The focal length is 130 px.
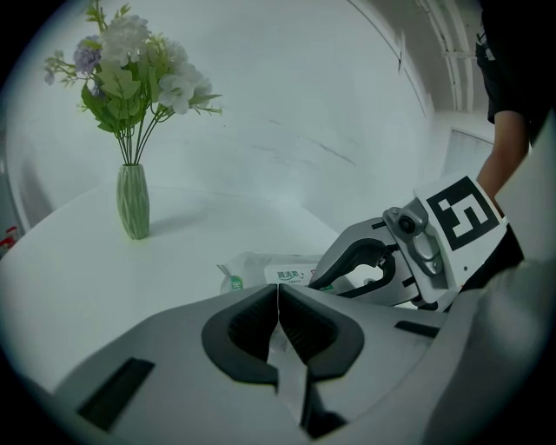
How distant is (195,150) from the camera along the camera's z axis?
39.5cm

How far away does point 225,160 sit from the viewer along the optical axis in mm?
456

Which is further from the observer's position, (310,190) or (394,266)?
(310,190)

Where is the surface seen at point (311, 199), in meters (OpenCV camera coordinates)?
(0.184, -0.131, 0.722)

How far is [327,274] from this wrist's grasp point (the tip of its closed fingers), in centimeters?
4.9

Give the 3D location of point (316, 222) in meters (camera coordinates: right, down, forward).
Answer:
(0.164, 0.001, 0.556)

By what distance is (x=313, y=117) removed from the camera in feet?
1.633

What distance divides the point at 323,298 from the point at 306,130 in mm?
651

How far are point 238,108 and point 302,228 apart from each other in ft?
1.647

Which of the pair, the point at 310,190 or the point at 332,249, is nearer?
the point at 332,249

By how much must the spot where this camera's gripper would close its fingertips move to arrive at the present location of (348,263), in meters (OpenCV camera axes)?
(0.071, -0.007, 0.025)

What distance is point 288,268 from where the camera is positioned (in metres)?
0.181

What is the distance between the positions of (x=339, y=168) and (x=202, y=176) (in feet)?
2.319

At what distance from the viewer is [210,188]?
0.482m

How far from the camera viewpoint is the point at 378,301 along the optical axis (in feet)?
0.309

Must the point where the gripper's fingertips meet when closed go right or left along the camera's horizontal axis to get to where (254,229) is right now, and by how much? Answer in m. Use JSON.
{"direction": "left", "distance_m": 0.072}

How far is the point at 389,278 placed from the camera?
97mm

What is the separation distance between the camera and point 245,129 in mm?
429

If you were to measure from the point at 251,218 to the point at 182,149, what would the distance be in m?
0.360

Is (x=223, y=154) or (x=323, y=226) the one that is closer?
(x=223, y=154)

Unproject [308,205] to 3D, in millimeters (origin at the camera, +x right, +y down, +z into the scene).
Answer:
(172, -98, 735)

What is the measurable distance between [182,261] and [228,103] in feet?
1.708

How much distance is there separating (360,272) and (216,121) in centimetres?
66.8

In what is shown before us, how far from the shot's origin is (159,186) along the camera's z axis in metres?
0.393

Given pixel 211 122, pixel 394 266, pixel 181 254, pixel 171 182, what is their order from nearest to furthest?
pixel 394 266
pixel 181 254
pixel 211 122
pixel 171 182

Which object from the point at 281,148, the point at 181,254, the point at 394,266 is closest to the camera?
the point at 394,266

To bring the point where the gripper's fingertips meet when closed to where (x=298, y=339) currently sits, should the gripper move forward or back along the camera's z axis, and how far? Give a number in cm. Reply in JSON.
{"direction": "back", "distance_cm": 3.3}
